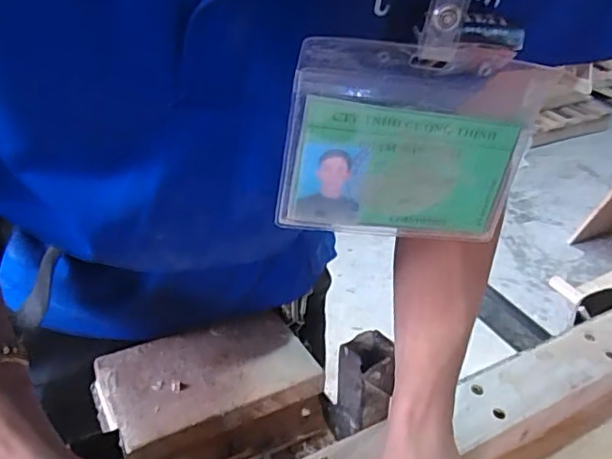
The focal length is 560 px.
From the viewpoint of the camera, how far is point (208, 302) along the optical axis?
17.69 inches

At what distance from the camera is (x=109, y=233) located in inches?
12.14

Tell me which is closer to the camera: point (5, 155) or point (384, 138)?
point (384, 138)

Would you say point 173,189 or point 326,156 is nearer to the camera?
point 326,156

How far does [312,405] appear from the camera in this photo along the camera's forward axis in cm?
46.0

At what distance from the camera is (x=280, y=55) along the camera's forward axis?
236mm

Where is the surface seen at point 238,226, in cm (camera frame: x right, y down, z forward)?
(-3.9, -0.2, 32.0)

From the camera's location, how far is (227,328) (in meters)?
0.472

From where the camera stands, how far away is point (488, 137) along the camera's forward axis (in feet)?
0.758

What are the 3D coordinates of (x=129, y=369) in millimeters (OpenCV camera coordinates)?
(-135, 108, 429)

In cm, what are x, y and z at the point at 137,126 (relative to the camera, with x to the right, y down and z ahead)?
(-7.8, -4.8, 25.9)

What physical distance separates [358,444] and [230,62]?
0.904ft

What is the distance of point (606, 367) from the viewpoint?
1.597 feet

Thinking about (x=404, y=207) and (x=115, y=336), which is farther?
(x=115, y=336)

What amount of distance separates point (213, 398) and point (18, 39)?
0.929 ft

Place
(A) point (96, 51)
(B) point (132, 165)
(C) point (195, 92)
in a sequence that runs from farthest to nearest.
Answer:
1. (B) point (132, 165)
2. (C) point (195, 92)
3. (A) point (96, 51)

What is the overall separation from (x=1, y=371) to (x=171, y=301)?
16.1 centimetres

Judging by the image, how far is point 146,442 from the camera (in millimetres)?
379

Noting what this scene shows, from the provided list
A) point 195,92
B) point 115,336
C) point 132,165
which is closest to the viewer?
point 195,92

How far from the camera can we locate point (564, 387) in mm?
455

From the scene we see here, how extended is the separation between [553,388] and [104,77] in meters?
0.407

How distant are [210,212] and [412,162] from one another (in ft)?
0.408
